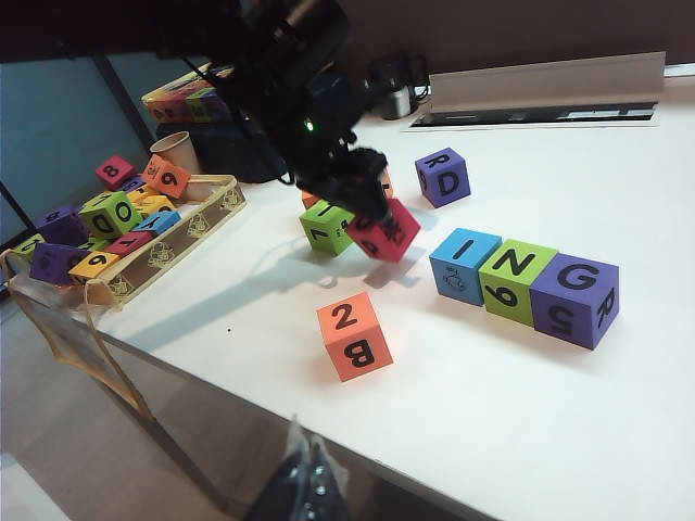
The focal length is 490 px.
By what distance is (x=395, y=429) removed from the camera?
1.287 feet

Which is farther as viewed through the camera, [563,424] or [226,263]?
[226,263]

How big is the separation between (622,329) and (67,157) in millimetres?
3100

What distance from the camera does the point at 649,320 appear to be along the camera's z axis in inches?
15.82

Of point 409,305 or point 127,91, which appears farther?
point 127,91

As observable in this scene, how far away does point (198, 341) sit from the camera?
0.561m

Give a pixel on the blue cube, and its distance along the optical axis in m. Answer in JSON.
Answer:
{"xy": [464, 264], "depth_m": 0.447}

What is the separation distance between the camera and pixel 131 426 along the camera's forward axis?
61.27 inches

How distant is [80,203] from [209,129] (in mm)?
2401

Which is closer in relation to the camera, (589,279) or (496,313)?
(589,279)

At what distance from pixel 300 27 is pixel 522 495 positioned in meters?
0.377

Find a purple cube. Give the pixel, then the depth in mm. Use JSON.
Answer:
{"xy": [576, 299], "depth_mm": 377}

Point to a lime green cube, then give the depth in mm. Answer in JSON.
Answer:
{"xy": [517, 280], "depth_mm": 411}

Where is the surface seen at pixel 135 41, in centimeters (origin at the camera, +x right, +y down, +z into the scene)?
(-15.7, -15.6, 35.6)

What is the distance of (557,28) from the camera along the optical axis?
758mm

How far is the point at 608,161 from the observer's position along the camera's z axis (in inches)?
23.64

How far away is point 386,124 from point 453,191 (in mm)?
341

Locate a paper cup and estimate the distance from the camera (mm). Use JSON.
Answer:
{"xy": [174, 153], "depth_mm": 893}

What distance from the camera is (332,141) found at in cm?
44.7

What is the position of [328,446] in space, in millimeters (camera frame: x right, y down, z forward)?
(-21, 155, 409)

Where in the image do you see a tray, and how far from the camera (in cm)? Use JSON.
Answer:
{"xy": [163, 252], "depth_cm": 71.2}

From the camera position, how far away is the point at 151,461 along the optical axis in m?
1.413
